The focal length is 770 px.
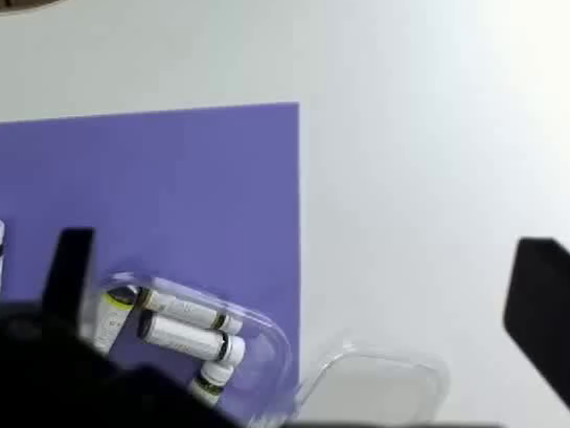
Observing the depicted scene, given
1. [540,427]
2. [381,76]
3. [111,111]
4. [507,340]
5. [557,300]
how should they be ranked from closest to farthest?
1. [557,300]
2. [111,111]
3. [381,76]
4. [507,340]
5. [540,427]

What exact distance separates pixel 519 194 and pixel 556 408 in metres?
0.21

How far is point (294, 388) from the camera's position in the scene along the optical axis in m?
0.63

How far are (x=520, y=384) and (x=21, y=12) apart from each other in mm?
496

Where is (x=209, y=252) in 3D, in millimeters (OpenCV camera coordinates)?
(-56, 28, 559)

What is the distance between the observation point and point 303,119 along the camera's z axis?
0.54 m

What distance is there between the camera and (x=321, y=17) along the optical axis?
514 mm

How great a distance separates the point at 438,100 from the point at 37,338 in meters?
0.48

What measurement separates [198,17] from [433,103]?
17.9cm

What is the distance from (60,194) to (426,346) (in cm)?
31.6

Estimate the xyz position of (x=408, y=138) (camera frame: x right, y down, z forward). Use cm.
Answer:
(8.6, -5.4, 56.5)

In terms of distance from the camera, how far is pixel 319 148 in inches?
21.65

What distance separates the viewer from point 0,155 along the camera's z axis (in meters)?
0.49

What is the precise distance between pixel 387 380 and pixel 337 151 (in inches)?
8.04

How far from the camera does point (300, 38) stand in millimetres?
516

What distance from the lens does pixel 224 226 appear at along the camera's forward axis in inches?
21.82

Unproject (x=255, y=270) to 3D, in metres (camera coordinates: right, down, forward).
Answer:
(-0.023, 0.042, 0.575)

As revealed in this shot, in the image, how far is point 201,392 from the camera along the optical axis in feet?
1.92

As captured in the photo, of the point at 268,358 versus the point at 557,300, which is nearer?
the point at 557,300

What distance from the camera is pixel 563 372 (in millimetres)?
150

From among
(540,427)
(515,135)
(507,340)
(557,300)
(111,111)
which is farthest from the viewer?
(540,427)

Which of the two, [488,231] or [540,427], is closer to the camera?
[488,231]

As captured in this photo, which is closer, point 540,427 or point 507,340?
point 507,340
